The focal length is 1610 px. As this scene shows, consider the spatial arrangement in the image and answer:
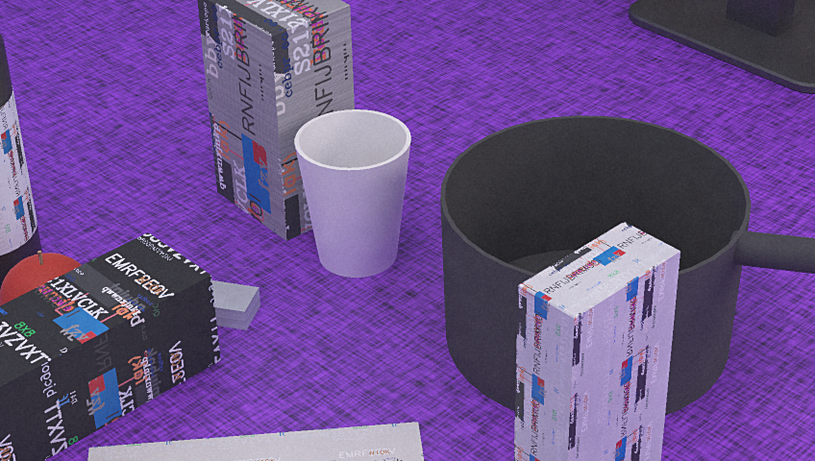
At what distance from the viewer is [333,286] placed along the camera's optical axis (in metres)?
1.161

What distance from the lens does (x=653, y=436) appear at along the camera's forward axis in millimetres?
931

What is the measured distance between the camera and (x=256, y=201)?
4.004 feet

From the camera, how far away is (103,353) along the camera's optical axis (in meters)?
1.012

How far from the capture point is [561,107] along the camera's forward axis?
1.365 meters

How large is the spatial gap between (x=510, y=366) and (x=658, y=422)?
0.416 feet

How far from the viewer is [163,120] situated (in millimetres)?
1359

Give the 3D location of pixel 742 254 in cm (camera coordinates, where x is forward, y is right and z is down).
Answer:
(100.0, 20.8, 1.5)

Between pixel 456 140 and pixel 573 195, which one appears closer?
pixel 573 195

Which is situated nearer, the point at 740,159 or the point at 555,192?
the point at 555,192

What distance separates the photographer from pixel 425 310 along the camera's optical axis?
113.5cm

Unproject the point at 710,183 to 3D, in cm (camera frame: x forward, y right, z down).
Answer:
(109.5, 20.6, -3.2)

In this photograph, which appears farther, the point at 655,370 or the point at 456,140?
the point at 456,140

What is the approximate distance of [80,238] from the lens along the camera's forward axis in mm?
1217

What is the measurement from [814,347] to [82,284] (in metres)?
0.491

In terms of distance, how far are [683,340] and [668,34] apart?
51.7cm

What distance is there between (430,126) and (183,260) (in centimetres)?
34.2
